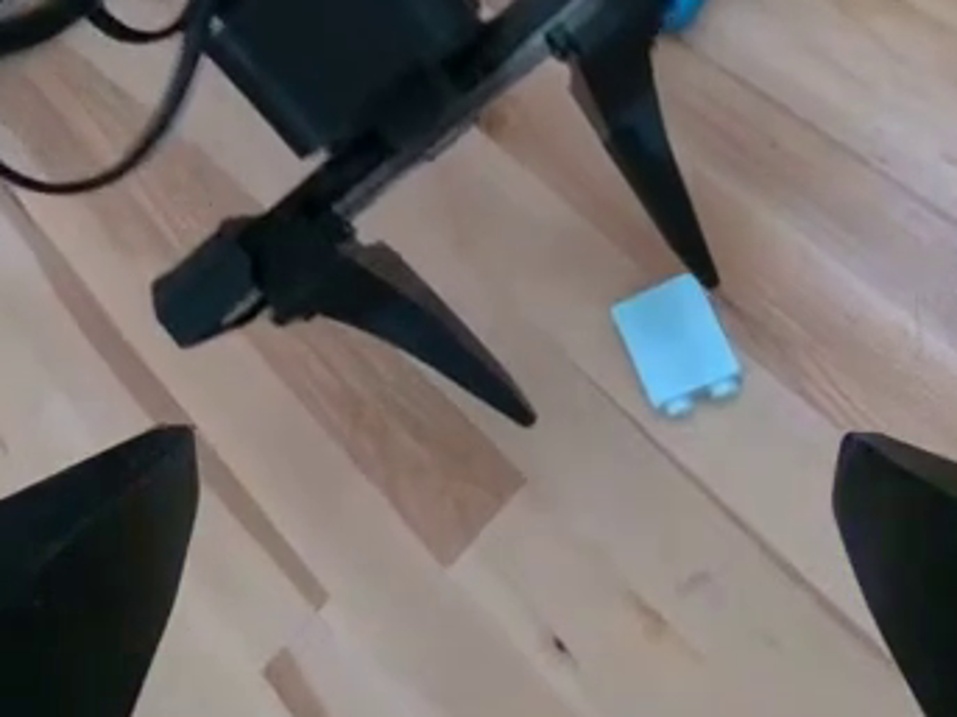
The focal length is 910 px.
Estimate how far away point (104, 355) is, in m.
0.428
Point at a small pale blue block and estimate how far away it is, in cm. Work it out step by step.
Position in the image: (679, 350)
Opposite edges: (653, 287), (700, 397)
Span in pixels = √((700 - 653)² + (397 - 287)²) = 120 px
True span ≈ 4.1 cm
Distance from the camera = focal length · true span / span in pixels = 910 · 4.1 / 120 = 31.1 cm
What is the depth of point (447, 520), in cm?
34.8
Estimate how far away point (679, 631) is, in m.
0.308
